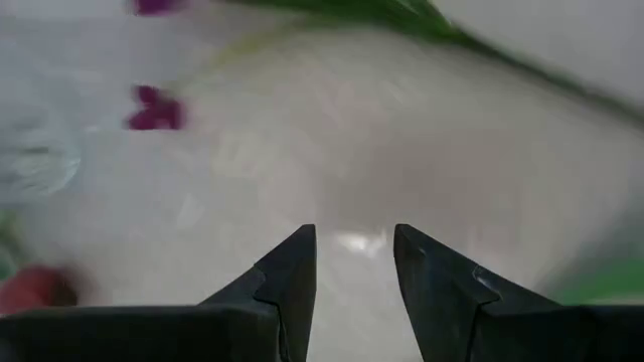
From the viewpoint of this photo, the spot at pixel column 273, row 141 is 18.5 cm away.
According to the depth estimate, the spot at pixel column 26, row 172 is 23.0 cm from the camera.
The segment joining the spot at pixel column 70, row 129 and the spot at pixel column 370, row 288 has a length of 22.2 cm.
